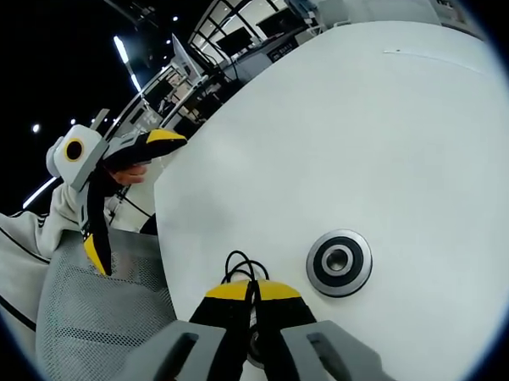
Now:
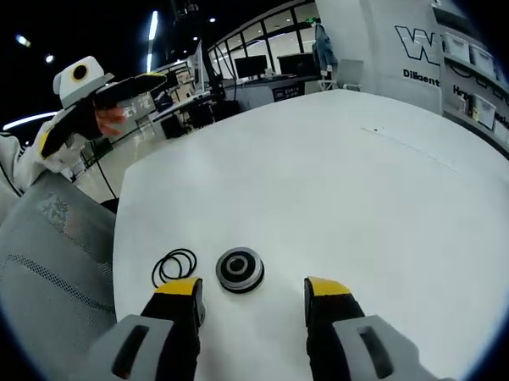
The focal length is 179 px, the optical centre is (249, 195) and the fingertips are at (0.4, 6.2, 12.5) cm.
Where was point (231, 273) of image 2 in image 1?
[332, 274]
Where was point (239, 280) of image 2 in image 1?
[345, 283]
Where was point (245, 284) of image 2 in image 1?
[355, 286]
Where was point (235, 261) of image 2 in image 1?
[332, 255]
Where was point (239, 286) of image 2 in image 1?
[347, 290]
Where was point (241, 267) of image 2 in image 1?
[345, 263]
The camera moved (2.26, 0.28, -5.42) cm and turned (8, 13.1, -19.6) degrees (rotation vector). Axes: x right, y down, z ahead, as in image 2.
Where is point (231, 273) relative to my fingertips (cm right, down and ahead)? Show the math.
In image 1: (332, 274)
Lens distortion: too large to triangulate
Depth ≈ 14.0 cm
Right of the camera ≈ -1.5 cm
Down from the camera ≈ 6.5 cm
Offset = (right, down, depth) - fingertips = (-1.5, 6.5, 14.0) - (0.4, 6.2, 12.5) = (-1.9, 0.3, 1.5) cm
Between the fingers? maybe
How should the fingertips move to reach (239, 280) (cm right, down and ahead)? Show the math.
In image 1: (345, 283)
Lens distortion: too large to triangulate
Depth ≈ 13.4 cm
Right of the camera ≈ -0.8 cm
Down from the camera ≈ 7.0 cm
Offset = (right, down, depth) - fingertips = (-0.8, 7.0, 13.4) - (0.4, 6.2, 12.5) = (-1.2, 0.8, 0.9) cm
Between the fingers? maybe
